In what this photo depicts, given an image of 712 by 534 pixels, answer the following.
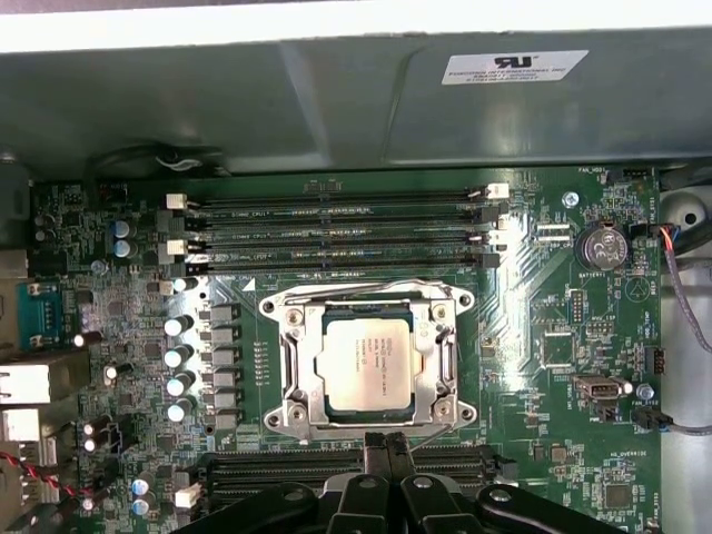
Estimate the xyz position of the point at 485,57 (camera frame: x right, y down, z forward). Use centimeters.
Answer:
(2.9, -4.8, 9.7)

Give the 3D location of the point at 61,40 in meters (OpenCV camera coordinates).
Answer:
(-0.042, -0.033, 0.062)

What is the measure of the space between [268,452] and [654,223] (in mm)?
218

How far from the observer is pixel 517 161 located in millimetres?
201

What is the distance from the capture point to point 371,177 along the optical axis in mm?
210

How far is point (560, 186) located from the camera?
0.211 metres

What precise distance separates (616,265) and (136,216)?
0.230 m

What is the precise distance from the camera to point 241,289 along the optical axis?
0.213 meters

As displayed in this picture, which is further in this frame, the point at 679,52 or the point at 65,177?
the point at 65,177

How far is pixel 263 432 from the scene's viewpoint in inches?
8.47

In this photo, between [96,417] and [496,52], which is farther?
[96,417]

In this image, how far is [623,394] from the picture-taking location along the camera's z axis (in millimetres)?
202

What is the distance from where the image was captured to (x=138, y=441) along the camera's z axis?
215 millimetres

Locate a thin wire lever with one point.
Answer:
(434, 435)

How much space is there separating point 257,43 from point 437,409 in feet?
0.599

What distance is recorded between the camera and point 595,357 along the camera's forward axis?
0.701 ft

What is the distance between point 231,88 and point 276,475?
175 millimetres

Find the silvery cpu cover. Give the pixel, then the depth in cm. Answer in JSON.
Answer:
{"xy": [436, 361], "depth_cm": 20.7}

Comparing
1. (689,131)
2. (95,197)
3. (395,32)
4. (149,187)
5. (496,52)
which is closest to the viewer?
(395,32)
